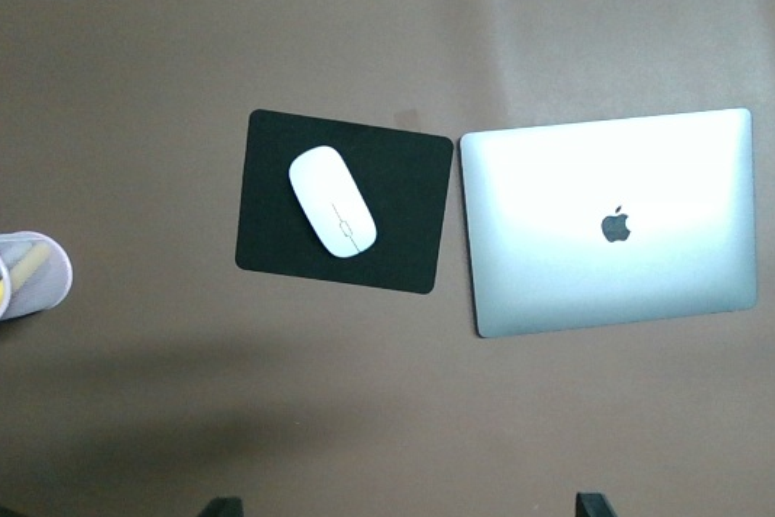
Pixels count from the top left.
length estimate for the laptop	303mm.
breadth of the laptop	210mm.
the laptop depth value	584mm.
